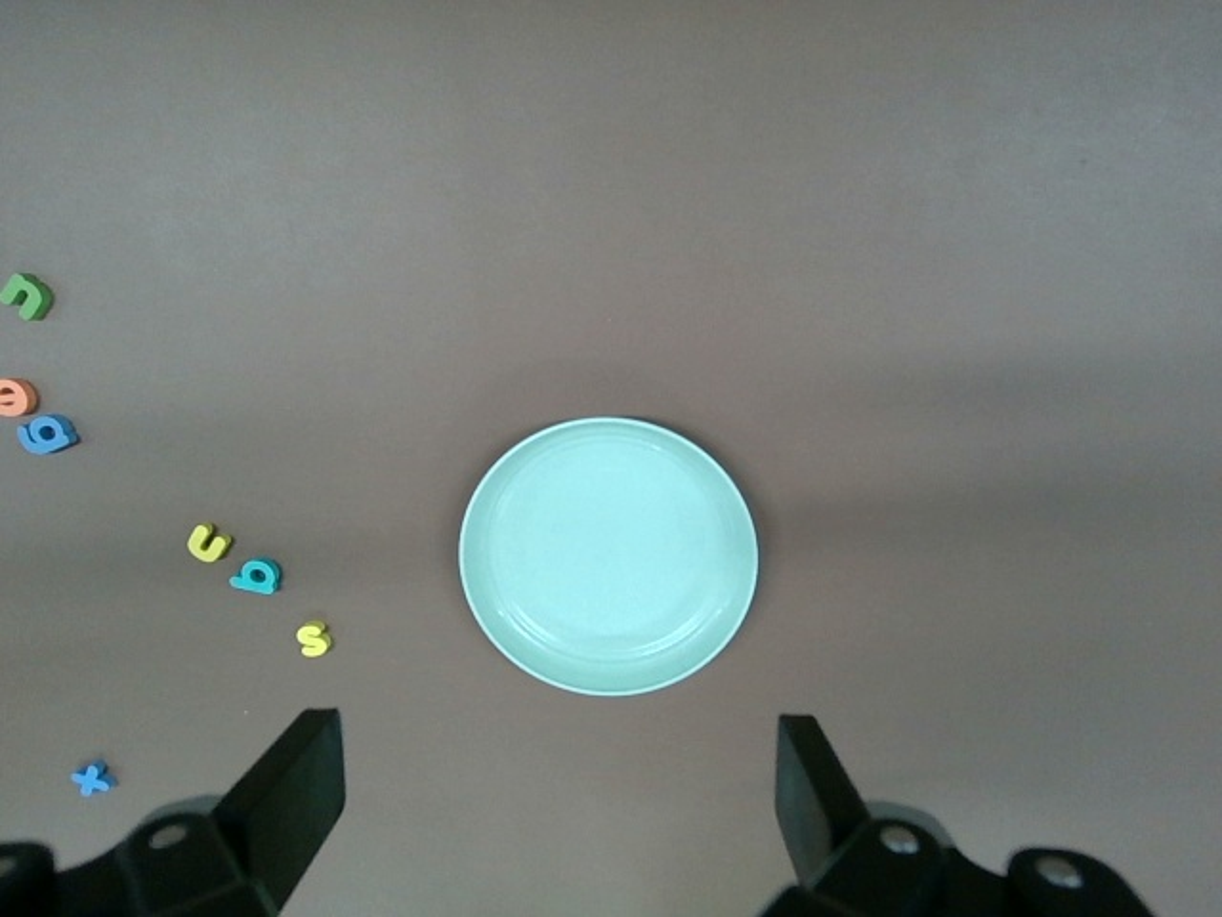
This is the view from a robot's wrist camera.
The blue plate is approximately 20.0cm in width.
